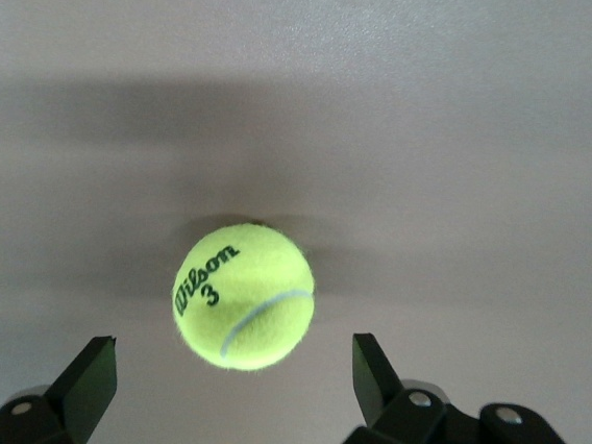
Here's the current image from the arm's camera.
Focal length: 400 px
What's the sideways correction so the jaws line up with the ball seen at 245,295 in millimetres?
4 mm to the right.
